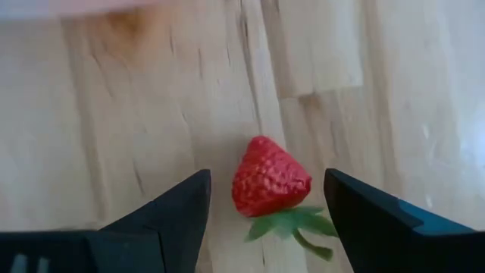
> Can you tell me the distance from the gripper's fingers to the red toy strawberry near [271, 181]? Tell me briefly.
Approximately 0.014 m.
